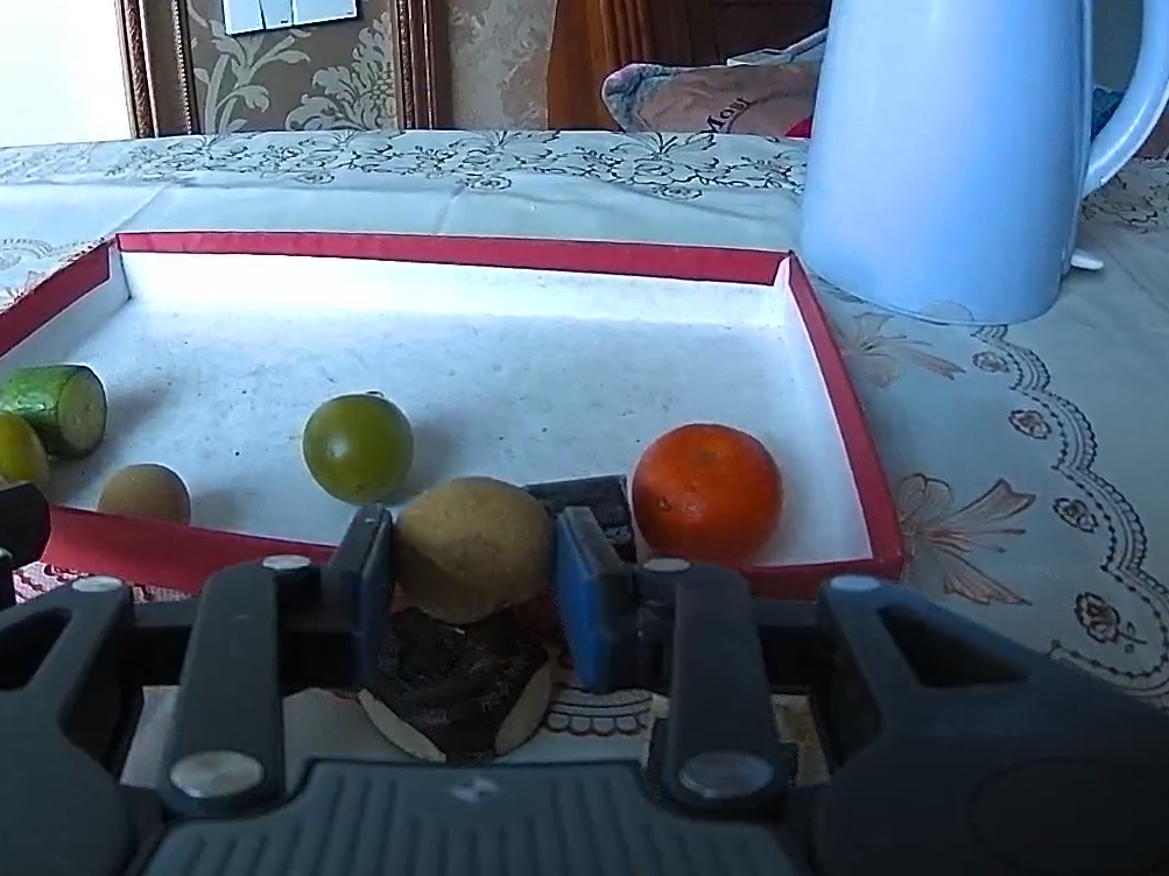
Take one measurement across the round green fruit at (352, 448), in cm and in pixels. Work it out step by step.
Real span ≈ 3.4 cm
Edges: (302, 453), (414, 444)
Span in the image = √((414 − 302)² + (453 − 444)²) = 112 px
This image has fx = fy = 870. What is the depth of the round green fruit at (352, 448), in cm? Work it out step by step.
Distance from the camera = focal length × real span ÷ span in the image = 870 × 3.4 ÷ 112 = 26.4 cm
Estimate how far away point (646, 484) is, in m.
0.23
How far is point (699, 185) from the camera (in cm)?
54.6
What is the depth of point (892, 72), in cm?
35.7
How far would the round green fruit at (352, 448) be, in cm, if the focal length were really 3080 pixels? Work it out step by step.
Distance from the camera = focal length × real span ÷ span in the image = 3080 × 3.4 ÷ 112 = 93.5 cm
